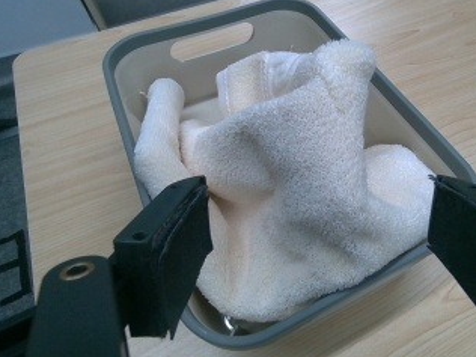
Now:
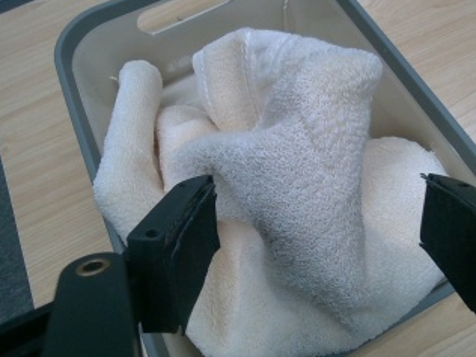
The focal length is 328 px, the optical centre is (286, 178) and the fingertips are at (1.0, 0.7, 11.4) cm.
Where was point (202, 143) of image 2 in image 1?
[235, 115]
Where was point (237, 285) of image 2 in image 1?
[246, 255]
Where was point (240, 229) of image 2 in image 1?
[252, 207]
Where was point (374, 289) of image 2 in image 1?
[374, 213]
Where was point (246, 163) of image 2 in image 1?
[277, 113]
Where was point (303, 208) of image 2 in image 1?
[321, 141]
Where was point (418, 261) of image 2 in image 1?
[407, 212]
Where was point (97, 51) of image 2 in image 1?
[135, 68]
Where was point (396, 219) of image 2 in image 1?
[388, 190]
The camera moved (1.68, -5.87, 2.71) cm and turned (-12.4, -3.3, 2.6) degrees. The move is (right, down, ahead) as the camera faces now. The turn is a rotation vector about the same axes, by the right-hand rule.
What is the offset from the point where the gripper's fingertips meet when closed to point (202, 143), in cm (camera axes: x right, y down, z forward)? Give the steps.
Match in image 1: (235, 115)
Lens distortion: small
Without the rotation = (235, 115) rotated by (12.4, 3.3, -2.6) degrees = (247, 40)
Shift in y = 40 − 143 = -103 px
Pixels from centre = 40 − 178 = -138 px
Depth = (focal length × move down − pixels from centre × move ahead) ÷ shift = (328 × (-5.87) − (-138) × 2.71) ÷ (-103) = (-1925.36 − (-373.98)) ÷ (-103) = -1551.38 ÷ (-103) = 15.1 cm
Right of the camera = (x − centre x) × depth ÷ focal length = (202 − 286) × 15.1 ÷ 328 = -3.9 cm
Down from the camera = (y − centre y) × depth ÷ focal length = (143 − 178) × 15.1 ÷ 328 = -1.6 cm
Offset = (right, down, depth) − fingertips = (-3.9, -1.6, 15.1) − (1.0, 0.7, 11.4) = (-4.9, -2.3, 3.7) cm
Between the fingers? no
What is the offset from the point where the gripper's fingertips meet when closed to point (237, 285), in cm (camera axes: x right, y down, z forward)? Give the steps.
Match in image 1: (246, 255)
Lens distortion: small
Without the rotation = (246, 255) rotated by (12.4, 3.3, -2.6) degrees = (268, 184)
Shift in y = 184 − 285 = -101 px
Pixels from centre = 184 − 178 = 6 px
Depth = (focal length × move down − pixels from centre × move ahead) ÷ shift = (328 × (-5.87) − 6 × 2.71) ÷ (-101) = (-1925.36 − 16.26) ÷ (-101) = -1941.62 ÷ (-101) = 19.2 cm
Right of the camera = (x − centre x) × depth ÷ focal length = (237 − 286) × 19.2 ÷ 328 = -2.9 cm
Down from the camera = (y − centre y) × depth ÷ focal length = (285 − 178) × 19.2 ÷ 328 = 6.3 cm
Offset = (right, down, depth) − fingertips = (-2.9, 6.3, 19.2) − (1.0, 0.7, 11.4) = (-3.9, 5.6, 7.8) cm
Between the fingers? no
